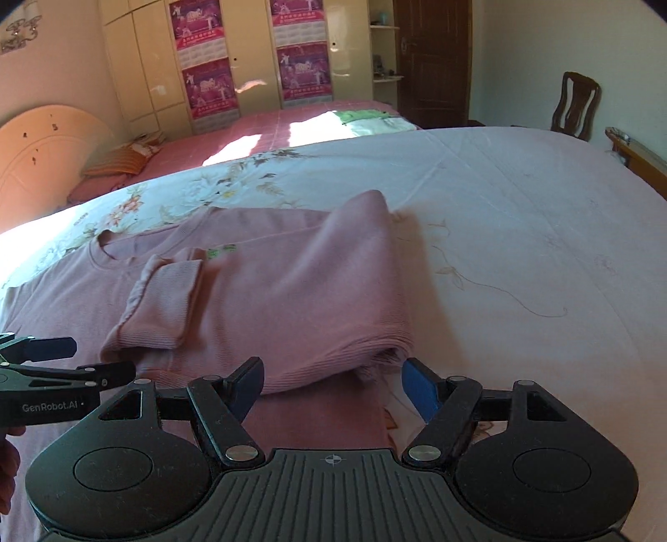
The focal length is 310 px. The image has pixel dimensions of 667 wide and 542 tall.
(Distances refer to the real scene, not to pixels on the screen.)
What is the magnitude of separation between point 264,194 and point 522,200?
0.325 m

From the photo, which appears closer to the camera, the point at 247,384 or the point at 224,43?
the point at 247,384

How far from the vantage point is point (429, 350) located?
0.203 metres

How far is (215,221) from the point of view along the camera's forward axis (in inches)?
13.17

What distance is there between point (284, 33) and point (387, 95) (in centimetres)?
111.9

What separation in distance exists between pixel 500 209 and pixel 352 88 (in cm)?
238.4

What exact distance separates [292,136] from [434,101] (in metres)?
2.193

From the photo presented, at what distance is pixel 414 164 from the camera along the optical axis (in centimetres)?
39.3

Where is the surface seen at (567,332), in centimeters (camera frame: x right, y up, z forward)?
(18.4, -3.4, 19.3)

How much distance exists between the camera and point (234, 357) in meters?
0.209

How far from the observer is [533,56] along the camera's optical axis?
161.0cm

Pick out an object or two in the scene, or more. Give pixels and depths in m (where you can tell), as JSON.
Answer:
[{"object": "dark door", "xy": [434, 58], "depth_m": 2.317}, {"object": "bedsheet", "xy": [521, 234], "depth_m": 0.275}, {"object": "chair", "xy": [575, 104]}, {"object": "wardrobe", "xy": [250, 63], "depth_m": 1.853}, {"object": "wooden bed rail", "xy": [638, 154]}, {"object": "pink cover", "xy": [267, 134], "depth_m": 1.358}]

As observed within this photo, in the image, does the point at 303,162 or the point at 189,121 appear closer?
the point at 303,162

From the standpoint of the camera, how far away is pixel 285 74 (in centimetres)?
197.5

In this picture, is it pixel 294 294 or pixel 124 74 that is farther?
pixel 124 74

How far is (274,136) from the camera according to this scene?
4.288 ft

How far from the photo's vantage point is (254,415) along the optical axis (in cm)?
17.8

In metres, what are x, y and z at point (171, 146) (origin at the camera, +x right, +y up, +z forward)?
(-1.050, 0.922, 1.681)
